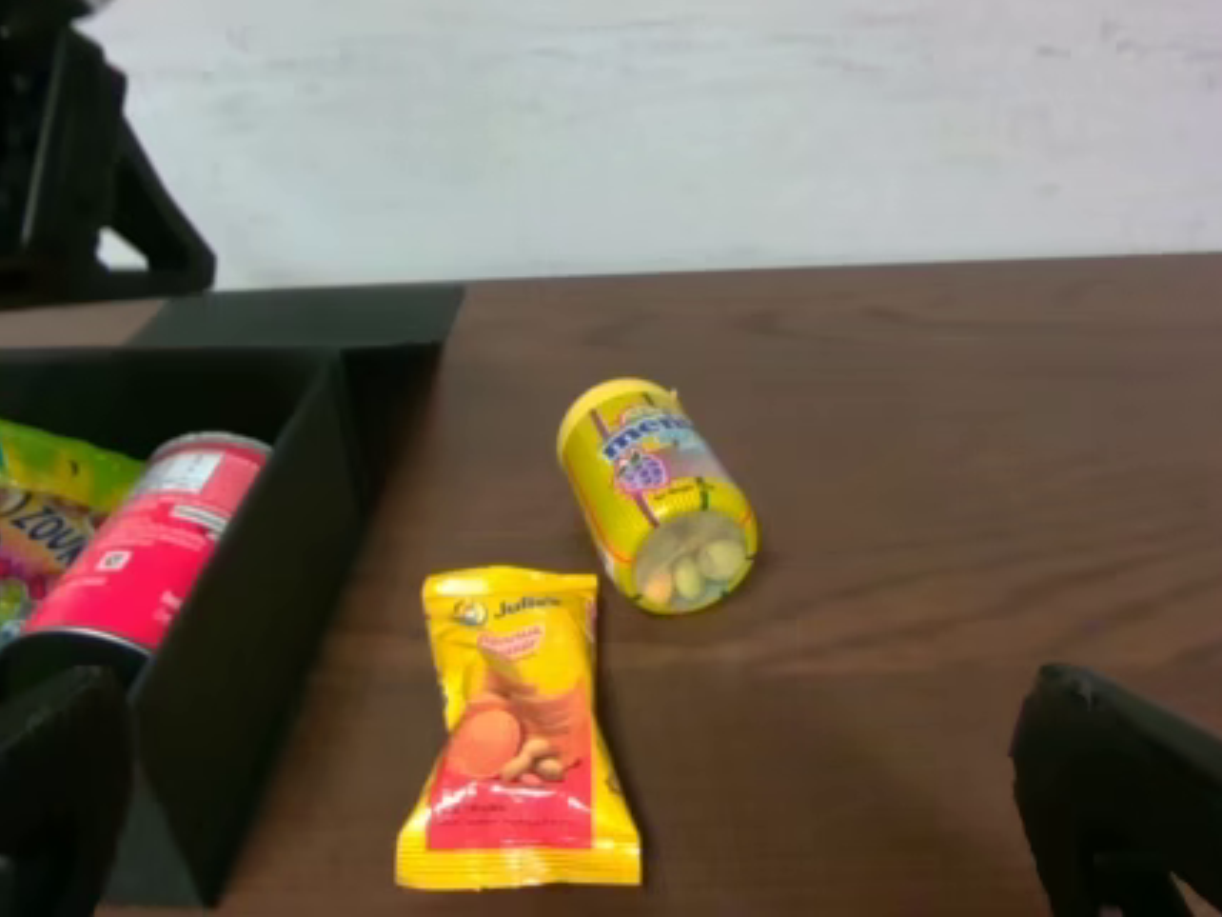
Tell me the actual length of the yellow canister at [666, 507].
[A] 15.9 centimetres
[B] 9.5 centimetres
B

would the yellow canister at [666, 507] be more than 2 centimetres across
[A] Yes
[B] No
A

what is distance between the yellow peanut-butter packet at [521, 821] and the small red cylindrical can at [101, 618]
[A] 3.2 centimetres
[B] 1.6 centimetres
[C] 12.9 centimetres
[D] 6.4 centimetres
C

